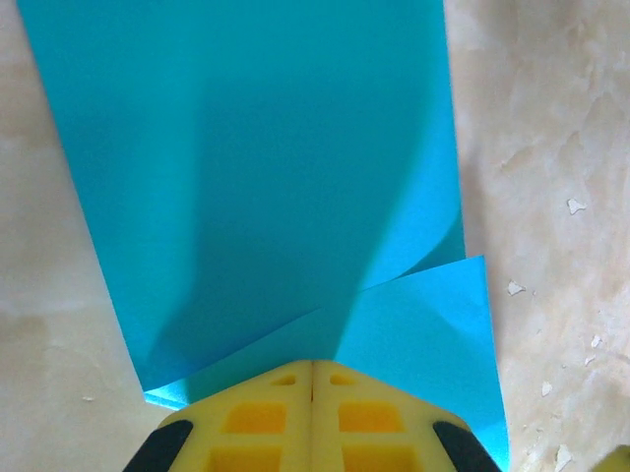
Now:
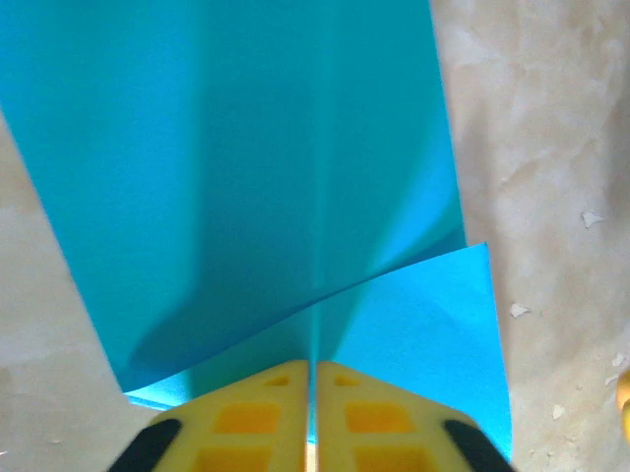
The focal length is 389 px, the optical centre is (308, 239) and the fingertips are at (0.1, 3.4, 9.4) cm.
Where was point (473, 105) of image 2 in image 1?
[478, 90]
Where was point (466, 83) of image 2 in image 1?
[472, 67]
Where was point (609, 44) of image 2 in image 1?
[590, 45]
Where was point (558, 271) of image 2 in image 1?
[547, 254]
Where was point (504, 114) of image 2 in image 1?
[504, 100]
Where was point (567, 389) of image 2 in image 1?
[554, 367]
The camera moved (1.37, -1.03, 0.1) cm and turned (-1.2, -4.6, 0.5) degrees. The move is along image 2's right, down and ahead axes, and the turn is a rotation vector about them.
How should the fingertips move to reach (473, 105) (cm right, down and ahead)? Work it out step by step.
In image 1: (478, 90)
Lens distortion: small
Corrected for the turn = (478, 90) rotated by (1.2, 4.6, -0.5) degrees = (517, 73)
Parallax in x = 517 - 473 = 44 px
Pixels from centre = 517 - 308 = 209 px
Depth = (focal length * move right - pixels from centre * move ahead) / parallax = (389 * 1.37 - 209 * 0.1) / 44 = (532.93 - 20.9) / 44 = 512.03 / 44 = 11.6 cm
Right of the camera = (x - centre x) * depth / focal length = (473 - 308) * 11.6 / 389 = 4.9 cm
Down from the camera = (y - centre y) * depth / focal length = (105 - 239) * 11.6 / 389 = -4.0 cm
From the fingertips = (right, down, depth) - fingertips = (4.9, -4.0, 11.6) - (0.1, 3.4, 9.4) = (4.8, -7.4, 2.2) cm
Would closing now pinch that exact spot? no
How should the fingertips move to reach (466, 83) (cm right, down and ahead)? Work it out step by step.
In image 1: (472, 67)
Lens distortion: small
Corrected for the turn = (472, 67) rotated by (1.2, 4.6, -0.5) degrees = (510, 49)
Parallax in x = 510 - 466 = 44 px
Pixels from centre = 510 - 308 = 202 px
Depth = (focal length * move right - pixels from centre * move ahead) / parallax = (389 * 1.37 - 202 * 0.1) / 44 = (532.93 - 20.2) / 44 = 512.73 / 44 = 11.7 cm
Right of the camera = (x - centre x) * depth / focal length = (466 - 308) * 11.7 / 389 = 4.8 cm
Down from the camera = (y - centre y) * depth / focal length = (83 - 239) * 11.7 / 389 = -4.7 cm
From the fingertips = (right, down, depth) - fingertips = (4.8, -4.7, 11.7) - (0.1, 3.4, 9.4) = (4.7, -8.1, 2.3) cm
Would closing now pinch that exact spot? no
